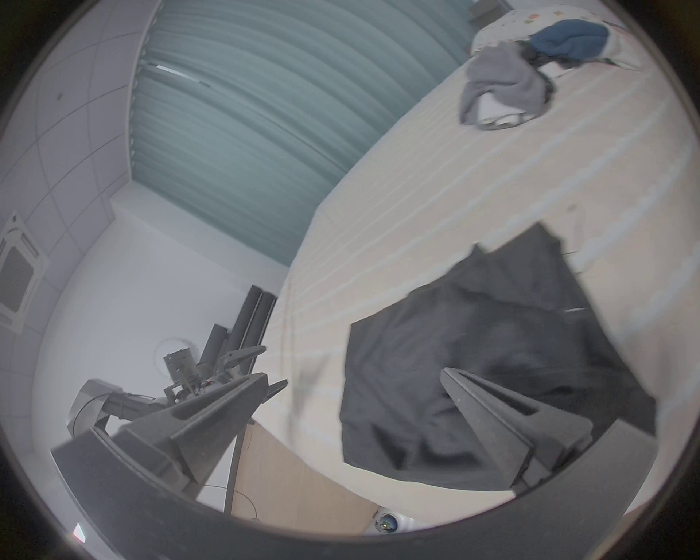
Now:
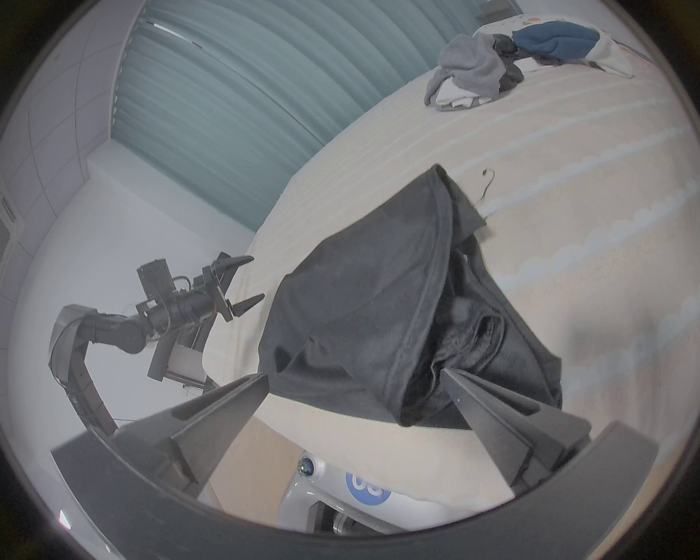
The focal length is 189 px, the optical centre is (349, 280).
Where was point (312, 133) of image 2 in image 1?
[332, 161]
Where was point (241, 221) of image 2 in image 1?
[271, 256]
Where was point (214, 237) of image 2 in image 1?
[245, 272]
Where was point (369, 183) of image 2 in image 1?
[429, 217]
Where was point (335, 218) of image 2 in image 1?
[397, 258]
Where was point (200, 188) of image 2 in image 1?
[227, 226]
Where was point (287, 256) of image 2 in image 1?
[342, 300]
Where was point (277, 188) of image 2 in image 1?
[303, 219]
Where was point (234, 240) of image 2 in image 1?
[267, 274]
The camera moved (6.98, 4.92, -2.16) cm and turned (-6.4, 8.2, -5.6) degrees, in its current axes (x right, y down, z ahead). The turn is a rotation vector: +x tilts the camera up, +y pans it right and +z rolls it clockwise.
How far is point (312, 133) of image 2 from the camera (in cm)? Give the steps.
Same point in image 1: (332, 161)
Lens distortion: too large to triangulate
Depth by eye ≈ 127.3 cm
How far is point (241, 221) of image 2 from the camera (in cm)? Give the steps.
Same point in image 1: (271, 256)
Lens distortion: too large to triangulate
Depth by eye ≈ 224.5 cm
